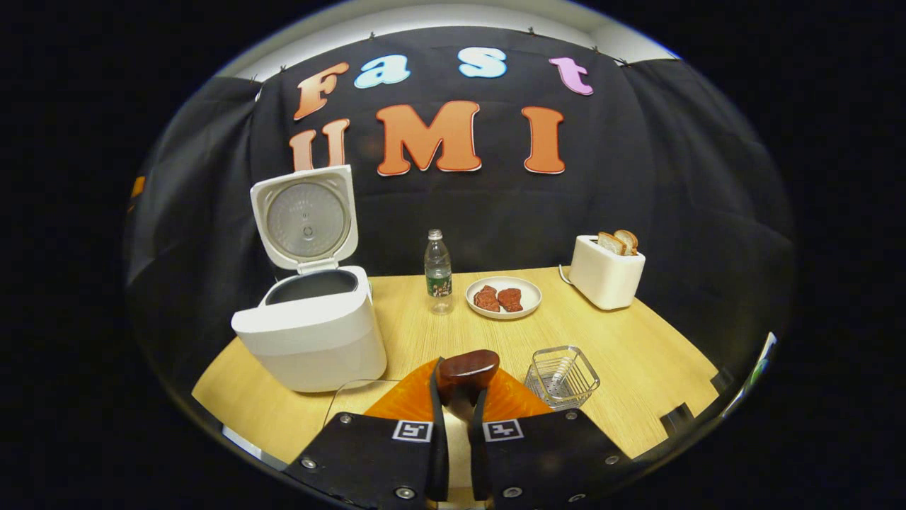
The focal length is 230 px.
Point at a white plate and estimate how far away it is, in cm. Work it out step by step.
Location: (501, 282)
Endpoints: (466, 297), (541, 297)
Span in the image = 541 - 466 = 75 px
Physical span ≈ 20.0 cm
Depth = focal length * physical span / span in the image = 230 * 20.0 / 75 = 61.3 cm
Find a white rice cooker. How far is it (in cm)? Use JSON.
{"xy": [309, 331], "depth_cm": 22.7}
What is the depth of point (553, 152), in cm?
68.5
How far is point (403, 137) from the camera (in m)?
0.667
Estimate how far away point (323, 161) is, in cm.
69.1
